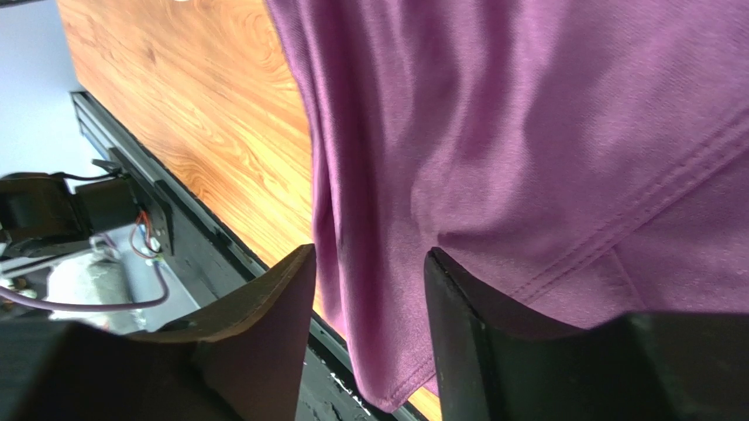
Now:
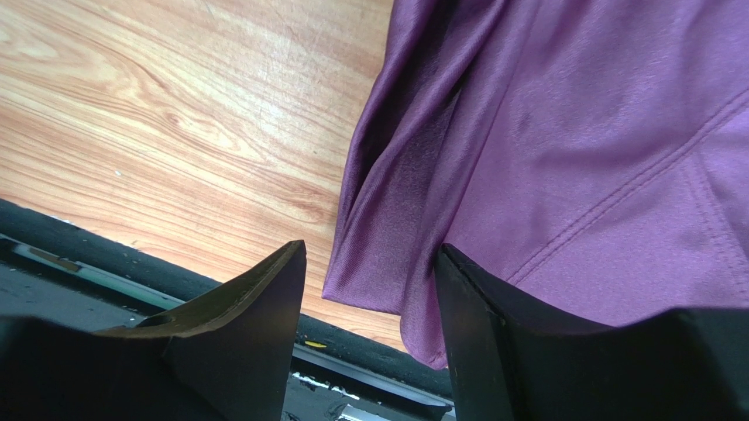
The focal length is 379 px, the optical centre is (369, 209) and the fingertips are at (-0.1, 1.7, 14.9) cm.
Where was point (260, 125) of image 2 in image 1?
[293, 185]
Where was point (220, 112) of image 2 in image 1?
[278, 176]
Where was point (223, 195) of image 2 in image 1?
[284, 228]
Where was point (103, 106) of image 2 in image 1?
[239, 169]
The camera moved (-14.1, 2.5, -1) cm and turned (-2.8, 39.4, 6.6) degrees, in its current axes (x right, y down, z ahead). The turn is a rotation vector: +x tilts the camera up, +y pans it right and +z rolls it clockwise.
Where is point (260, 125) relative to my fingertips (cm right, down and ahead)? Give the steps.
In image 1: (293, 185)
Lens distortion: small
With the camera's turn undone = (293, 185) rotated by (2.8, -39.4, -6.6) degrees = (-102, 182)
Shift in x = -102 − 260 = -362 px
Pixels from centre = -102 − 369 = -471 px
Depth = (focal length × move right − pixels from centre × move ahead) ÷ shift = (379 × (-14.1) − (-471) × (-1)) ÷ (-362) = (-5343.9 − 471) ÷ (-362) = -5814.9 ÷ (-362) = 16.1 cm
Right of the camera = (x − centre x) × depth ÷ focal length = (260 − 369) × 16.1 ÷ 379 = -4.6 cm
Down from the camera = (y − centre y) × depth ÷ focal length = (125 − 209) × 16.1 ÷ 379 = -3.6 cm
From the fingertips = (right, down, depth) − fingertips = (-4.6, -3.6, 16.1) − (-0.1, 1.7, 14.9) = (-4.5, -5.3, 1.2) cm
Between the fingers? no
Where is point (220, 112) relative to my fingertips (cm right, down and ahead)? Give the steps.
In image 1: (278, 176)
Lens distortion: small
With the camera's turn undone = (278, 176) rotated by (2.8, -39.4, -6.6) degrees = (-142, 169)
Shift in x = -142 − 220 = -362 px
Pixels from centre = -142 − 369 = -511 px
Depth = (focal length × move right − pixels from centre × move ahead) ÷ shift = (379 × (-14.1) − (-511) × (-1)) ÷ (-362) = (-5343.9 − 511) ÷ (-362) = -5854.9 ÷ (-362) = 16.2 cm
Right of the camera = (x − centre x) × depth ÷ focal length = (220 − 369) × 16.2 ÷ 379 = -6.4 cm
Down from the camera = (y − centre y) × depth ÷ focal length = (112 − 209) × 16.2 ÷ 379 = -4.1 cm
From the fingertips = (right, down, depth) − fingertips = (-6.4, -4.1, 16.2) − (-0.1, 1.7, 14.9) = (-6.3, -5.8, 1.3) cm
Between the fingers? no
